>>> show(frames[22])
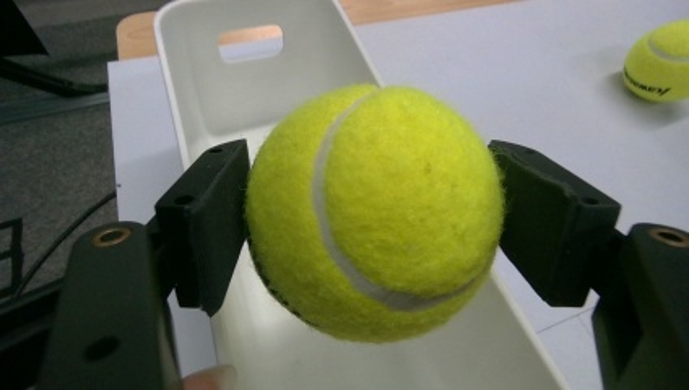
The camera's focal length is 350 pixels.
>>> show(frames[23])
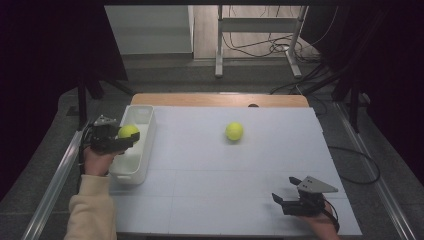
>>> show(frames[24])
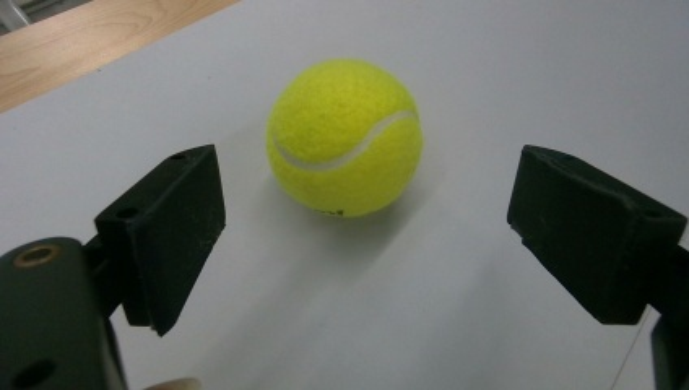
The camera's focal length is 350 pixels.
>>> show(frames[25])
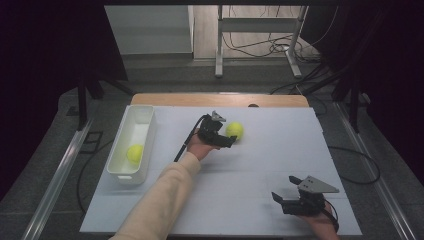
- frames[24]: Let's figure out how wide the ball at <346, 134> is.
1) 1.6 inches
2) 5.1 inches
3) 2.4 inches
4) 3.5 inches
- 3
